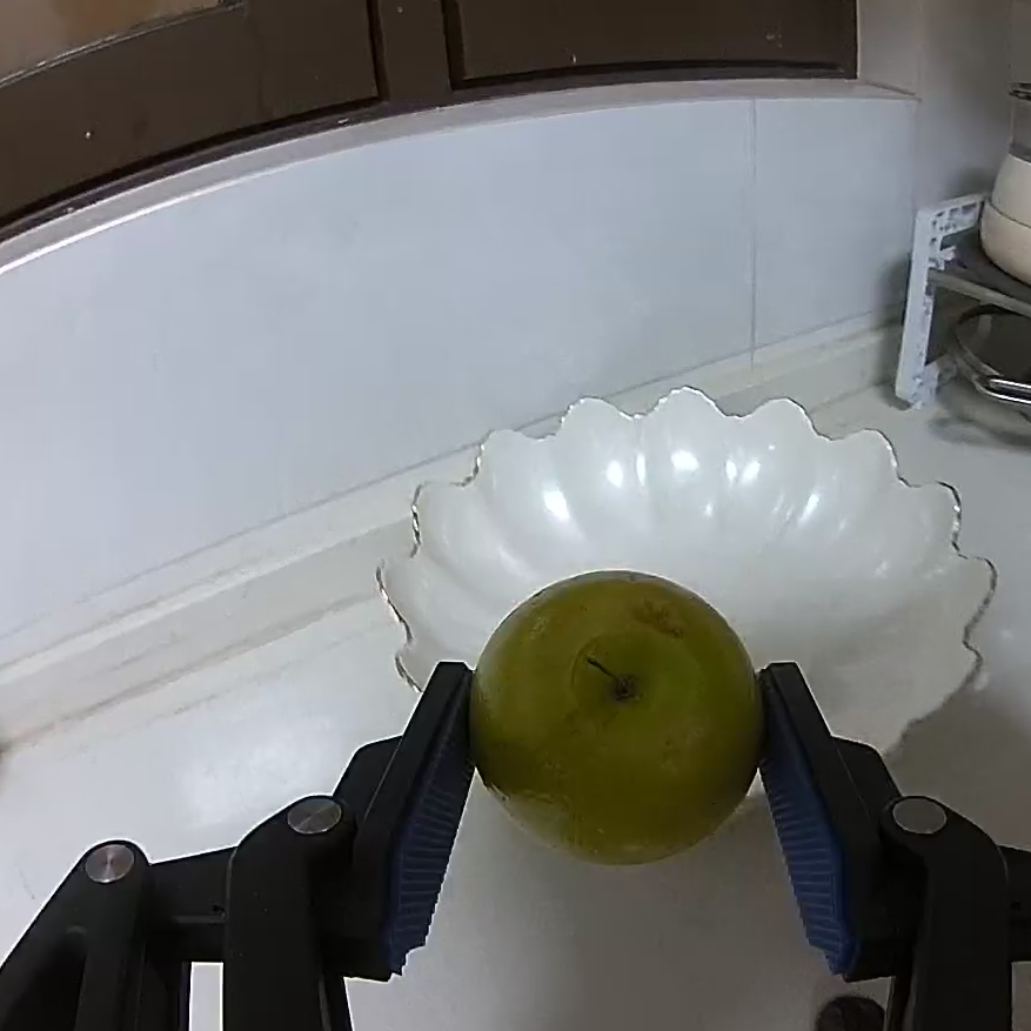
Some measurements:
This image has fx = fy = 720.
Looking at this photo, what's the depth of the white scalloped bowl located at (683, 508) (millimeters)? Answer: Close to 438 millimeters.
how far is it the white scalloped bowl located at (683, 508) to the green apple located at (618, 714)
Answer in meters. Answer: Around 0.35 meters, point to point.
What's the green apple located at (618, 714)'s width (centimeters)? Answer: 4 centimeters wide.
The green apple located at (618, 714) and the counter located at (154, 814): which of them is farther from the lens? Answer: The counter is the farther one.
